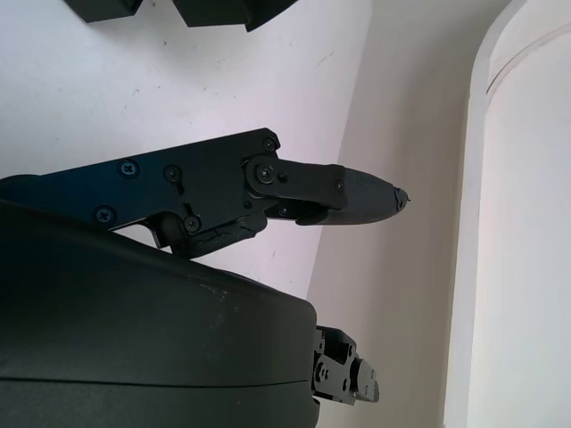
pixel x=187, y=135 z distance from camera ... 12.3 inches
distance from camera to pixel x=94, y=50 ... 8.6 inches
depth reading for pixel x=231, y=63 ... 14.3 inches
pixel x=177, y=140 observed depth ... 11.9 inches
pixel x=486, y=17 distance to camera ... 37.5 inches
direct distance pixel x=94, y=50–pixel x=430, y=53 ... 37.9 inches
